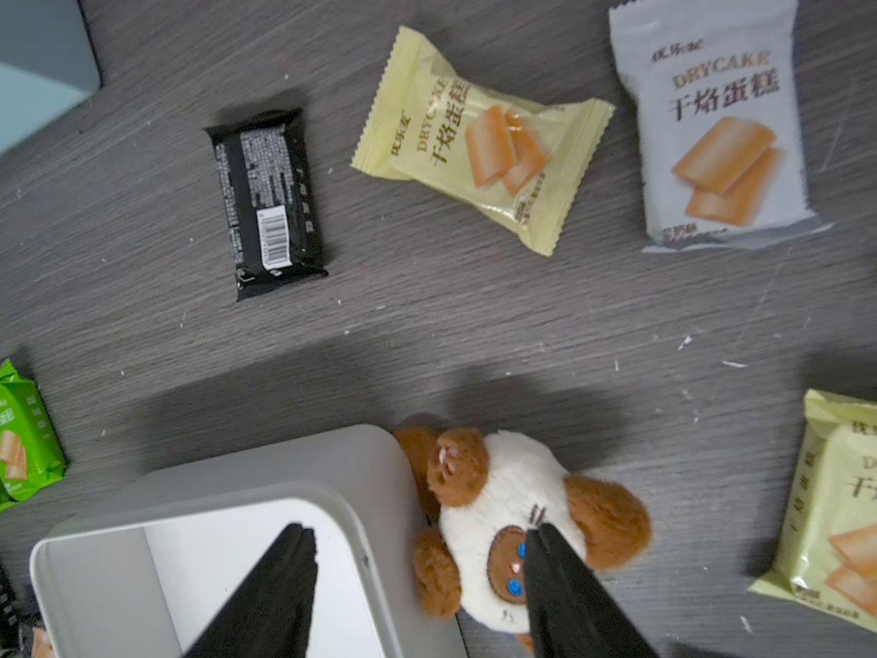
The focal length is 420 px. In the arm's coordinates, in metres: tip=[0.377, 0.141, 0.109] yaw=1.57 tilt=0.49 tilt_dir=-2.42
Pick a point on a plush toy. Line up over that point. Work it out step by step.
Plush toy: at (497, 486)
Where the gripper would land: (508, 402)
Offset right in the image ≈ 0.002 m
Offset up in the image ≈ -0.019 m
Image right, in the arm's axes = (cos(yaw), sin(yaw)) = (cos(1.57), sin(1.57)) = (0.001, 1.000)
Image up, in the arm's axes = (-sin(yaw), cos(yaw)) = (-1.000, 0.001)
Move = offset right * image right + offset up * image up = 0.002 * (0.001, 1.000) + (-0.019) * (-1.000, 0.001) = (0.019, 0.002) m
Target = tip + move = (0.377, 0.141) + (0.019, 0.002) = (0.396, 0.143) m
Distance to move = sqrt(0.019^2 + 0.002^2) = 0.019 m
Lined up before moving (within 0.02 m)? 0.019 < 0.02, so yes
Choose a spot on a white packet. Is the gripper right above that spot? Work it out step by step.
White packet: at (702, 38)
Where the gripper would land: (508, 402)
Offset right in the image ≈ 0.063 m
Offset up in the image ≈ 0.128 m
Image right, in the arm's axes = (cos(yaw), sin(yaw)) = (cos(1.57), sin(1.57)) = (0.001, 1.000)
Image up, in the arm's axes = (-sin(yaw), cos(yaw)) = (-1.000, 0.001)
Move = offset right * image right + offset up * image up = 0.063 * (0.001, 1.000) + 0.128 * (-1.000, 0.001) = (-0.128, 0.063) m
Target = tip + move = (0.377, 0.141) + (-0.128, 0.063) = (0.249, 0.204) m
Distance to move = sqrt((-0.128)^2 + 0.063^2) = 0.143 m
Lined up (within 0.02 m)? 0.143 >= 0.02, so no
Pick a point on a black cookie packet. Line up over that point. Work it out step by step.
Black cookie packet: at (258, 146)
Where the gripper would land: (508, 402)
Offset right in the image ≈ -0.114 m
Offset up in the image ≈ 0.106 m
Image right, in the arm's axes = (cos(yaw), sin(yaw)) = (cos(1.57), sin(1.57)) = (0.001, 1.000)
Image up, in the arm's axes = (-sin(yaw), cos(yaw)) = (-1.000, 0.001)
Move = offset right * image right + offset up * image up = -0.114 * (0.001, 1.000) + 0.106 * (-1.000, 0.001) = (-0.106, -0.114) m
Target = tip + move = (0.377, 0.141) + (-0.106, -0.114) = (0.271, 0.027) m
Distance to move = sqrt((-0.106)^2 + (-0.114)^2) = 0.156 m
Lined up before moving (within 0.02 m)? 0.156 >= 0.02, so no
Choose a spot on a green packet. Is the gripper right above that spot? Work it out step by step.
Green packet: at (7, 402)
Where the gripper would land: (508, 402)
Offset right in the image ≈ -0.317 m
Offset up in the image ≈ -0.031 m
Image right, in the arm's axes = (cos(yaw), sin(yaw)) = (cos(1.57), sin(1.57)) = (0.001, 1.000)
Image up, in the arm's axes = (-sin(yaw), cos(yaw)) = (-1.000, 0.001)
Move = offset right * image right + offset up * image up = -0.317 * (0.001, 1.000) + (-0.031) * (-1.000, 0.001) = (0.031, -0.317) m
Target = tip + move = (0.377, 0.141) + (0.031, -0.317) = (0.408, -0.176) m
Distance to move = sqrt(0.031^2 + (-0.317)^2) = 0.319 m
Lined up (within 0.02 m)? 0.319 >= 0.02, so no
